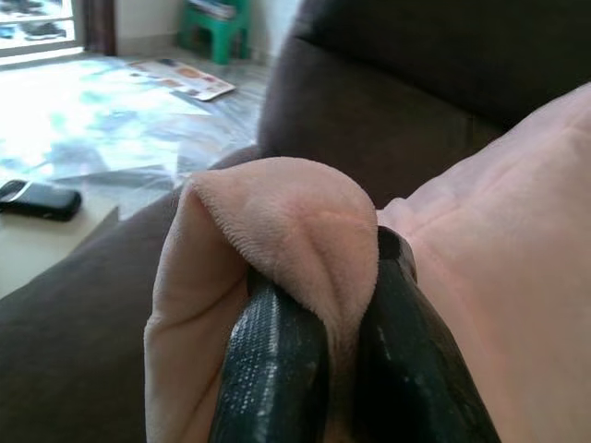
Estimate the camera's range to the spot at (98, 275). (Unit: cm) 30.9 cm.
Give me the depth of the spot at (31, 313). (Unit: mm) 268 mm.
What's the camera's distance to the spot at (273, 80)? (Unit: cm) 54.1 cm.
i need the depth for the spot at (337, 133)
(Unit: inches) 18.7 in.
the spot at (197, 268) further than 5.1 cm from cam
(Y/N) Y.
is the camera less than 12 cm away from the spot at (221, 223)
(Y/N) Y.
